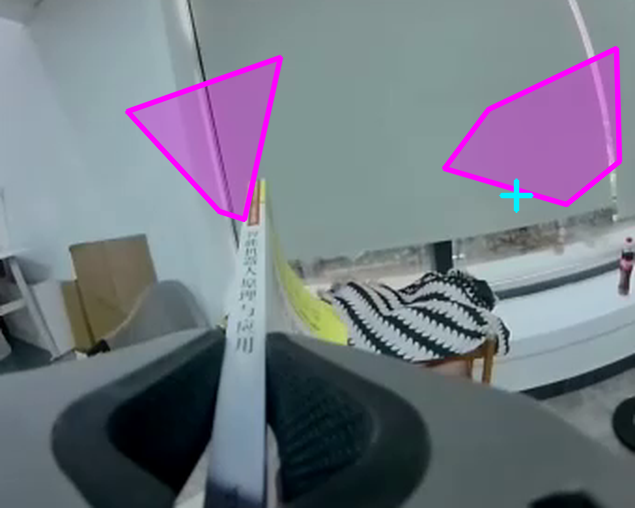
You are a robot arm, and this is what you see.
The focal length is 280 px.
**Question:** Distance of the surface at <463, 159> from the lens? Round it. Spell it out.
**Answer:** Forty-two inches

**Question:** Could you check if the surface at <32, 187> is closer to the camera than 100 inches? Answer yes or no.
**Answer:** Yes

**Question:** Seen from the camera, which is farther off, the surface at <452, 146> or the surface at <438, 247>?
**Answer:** The surface at <438, 247>

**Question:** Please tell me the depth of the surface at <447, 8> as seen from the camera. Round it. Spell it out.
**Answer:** Thirty-four inches

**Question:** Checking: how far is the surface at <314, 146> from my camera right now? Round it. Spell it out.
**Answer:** Forty-four inches

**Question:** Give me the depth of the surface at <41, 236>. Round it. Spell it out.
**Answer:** Fifty-four inches

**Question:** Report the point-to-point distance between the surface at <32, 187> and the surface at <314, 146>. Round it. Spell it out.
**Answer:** Seventy-six inches

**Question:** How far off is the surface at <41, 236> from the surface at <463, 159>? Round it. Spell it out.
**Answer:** Ninety-eight inches

